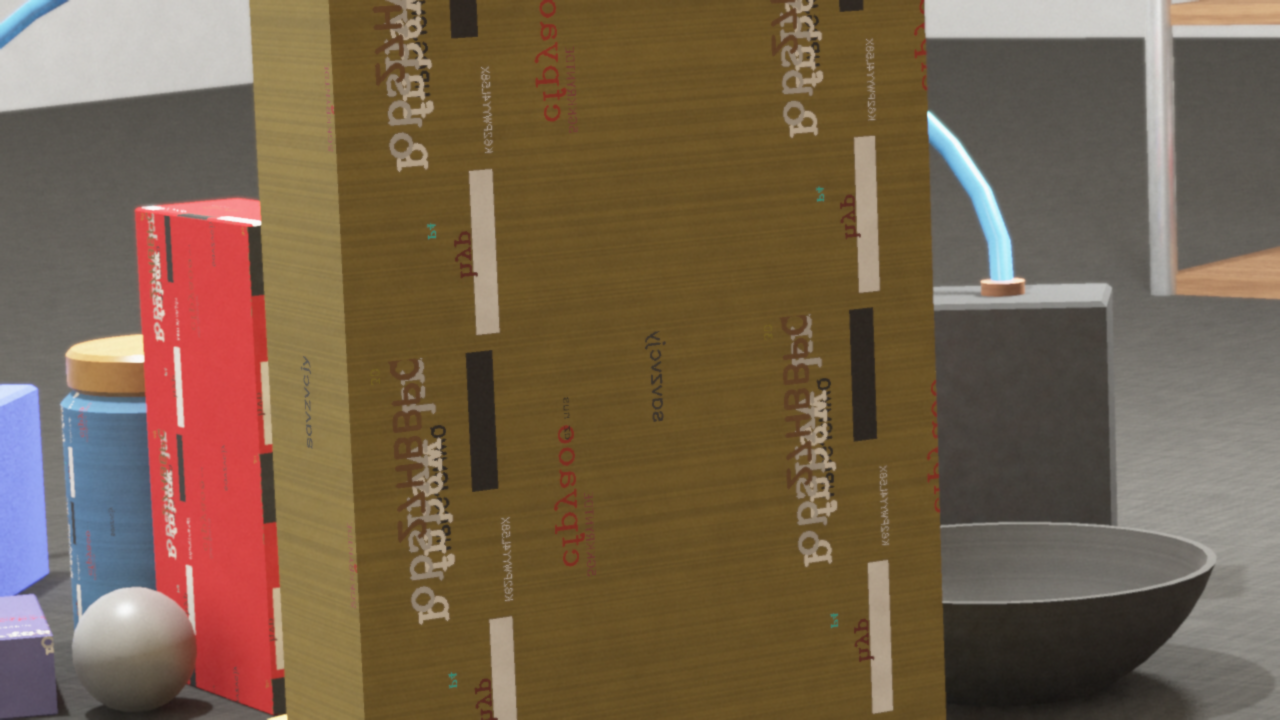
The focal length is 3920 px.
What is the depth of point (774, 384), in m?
1.124
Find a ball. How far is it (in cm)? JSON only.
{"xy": [134, 649], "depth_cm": 132.9}
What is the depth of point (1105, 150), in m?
3.400
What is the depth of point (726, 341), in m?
1.114
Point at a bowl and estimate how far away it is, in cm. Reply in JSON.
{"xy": [1063, 630], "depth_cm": 127.0}
